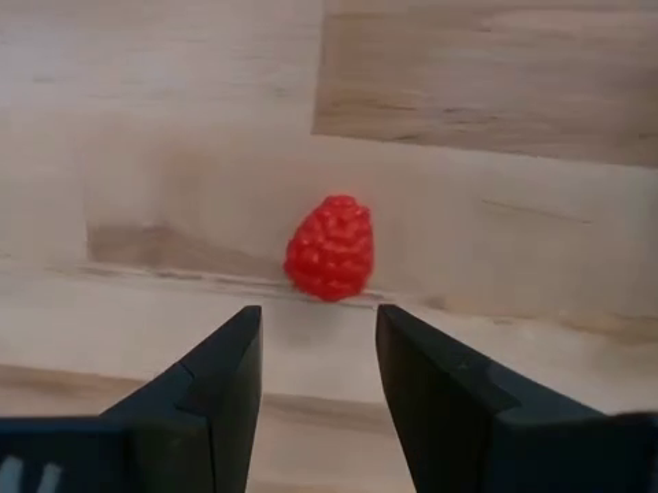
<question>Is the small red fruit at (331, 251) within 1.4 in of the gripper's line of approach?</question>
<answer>yes</answer>
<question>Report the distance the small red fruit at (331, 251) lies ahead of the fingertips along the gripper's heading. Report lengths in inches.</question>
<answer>The approach depth from the fingertips to the small red fruit at (331, 251) is about 0.4 in.</answer>
